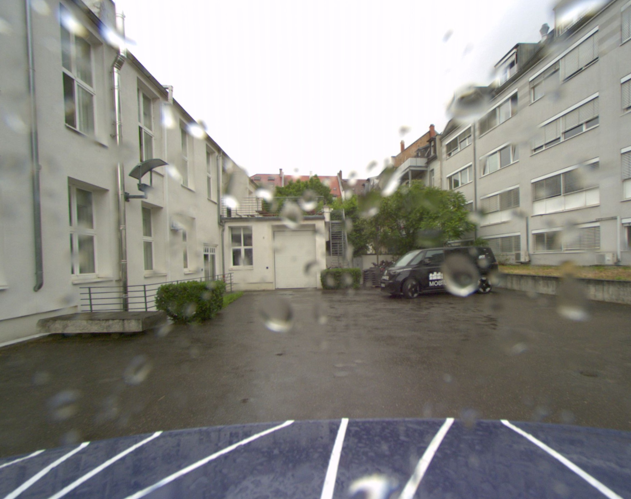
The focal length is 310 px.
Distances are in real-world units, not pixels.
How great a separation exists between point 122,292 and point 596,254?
19316 mm

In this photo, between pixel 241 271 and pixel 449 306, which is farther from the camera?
pixel 241 271

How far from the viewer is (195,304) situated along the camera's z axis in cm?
760

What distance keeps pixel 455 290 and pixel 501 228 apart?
12.6 m

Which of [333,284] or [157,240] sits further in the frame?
[333,284]

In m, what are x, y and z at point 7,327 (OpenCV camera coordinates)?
(-5.61, 1.46, 6.28)

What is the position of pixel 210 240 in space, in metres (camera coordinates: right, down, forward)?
(-5.13, -0.44, 16.22)

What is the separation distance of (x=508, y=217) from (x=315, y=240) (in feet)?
43.9

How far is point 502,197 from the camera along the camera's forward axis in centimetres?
2071

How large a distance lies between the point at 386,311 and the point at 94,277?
26.8 feet

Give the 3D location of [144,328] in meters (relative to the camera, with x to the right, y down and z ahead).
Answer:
(-3.31, 1.56, 6.44)

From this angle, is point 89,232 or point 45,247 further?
point 89,232

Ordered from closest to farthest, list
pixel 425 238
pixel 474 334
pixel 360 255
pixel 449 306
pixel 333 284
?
pixel 474 334, pixel 449 306, pixel 333 284, pixel 425 238, pixel 360 255

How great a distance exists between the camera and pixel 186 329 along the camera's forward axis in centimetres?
830

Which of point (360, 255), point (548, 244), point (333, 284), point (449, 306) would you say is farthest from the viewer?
point (360, 255)

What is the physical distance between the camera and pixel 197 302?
7628 millimetres

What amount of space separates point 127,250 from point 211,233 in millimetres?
6834

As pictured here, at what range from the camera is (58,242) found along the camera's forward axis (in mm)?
7469

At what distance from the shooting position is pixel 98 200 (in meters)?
9.06

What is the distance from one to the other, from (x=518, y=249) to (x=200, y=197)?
2065cm

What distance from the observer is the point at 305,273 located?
59.8ft

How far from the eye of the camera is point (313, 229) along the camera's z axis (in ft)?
59.6

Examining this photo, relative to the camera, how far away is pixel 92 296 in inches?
329
